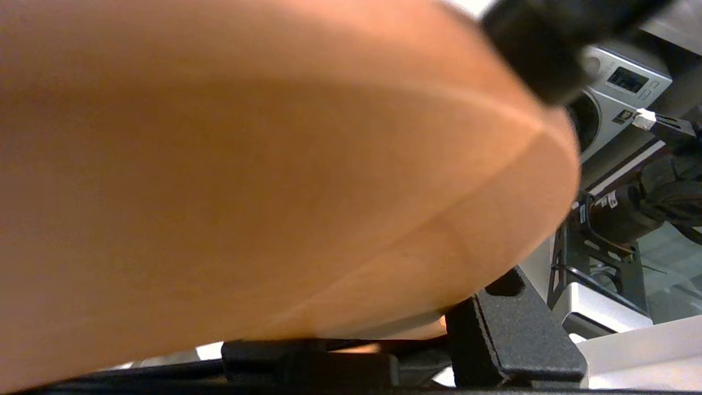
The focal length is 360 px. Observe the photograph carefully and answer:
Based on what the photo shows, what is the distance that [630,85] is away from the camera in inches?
44.85

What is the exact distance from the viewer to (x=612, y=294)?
522mm

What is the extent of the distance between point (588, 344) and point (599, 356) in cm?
2.5

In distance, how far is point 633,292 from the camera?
1.737ft

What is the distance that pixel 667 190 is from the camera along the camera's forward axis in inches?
19.17

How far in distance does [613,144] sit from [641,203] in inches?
33.83

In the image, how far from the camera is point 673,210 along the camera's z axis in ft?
1.624

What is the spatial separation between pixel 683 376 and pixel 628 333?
6.6 centimetres

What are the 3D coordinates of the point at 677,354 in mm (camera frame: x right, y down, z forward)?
(319, 153, 356)

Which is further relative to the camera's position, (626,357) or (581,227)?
(581,227)

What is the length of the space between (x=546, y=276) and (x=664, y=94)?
0.958 m

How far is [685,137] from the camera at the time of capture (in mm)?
459

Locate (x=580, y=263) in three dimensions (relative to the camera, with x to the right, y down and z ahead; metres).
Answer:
(0.346, 0.097, 0.549)

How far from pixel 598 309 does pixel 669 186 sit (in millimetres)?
191

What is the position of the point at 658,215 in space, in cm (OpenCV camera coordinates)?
(43.3, 2.2, 51.2)

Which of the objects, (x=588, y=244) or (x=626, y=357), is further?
(x=588, y=244)

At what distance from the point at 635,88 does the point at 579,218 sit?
831mm

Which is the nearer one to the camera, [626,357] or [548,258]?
[626,357]

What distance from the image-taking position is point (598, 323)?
1.610 feet

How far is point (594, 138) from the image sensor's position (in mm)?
1248

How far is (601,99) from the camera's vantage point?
119.5cm
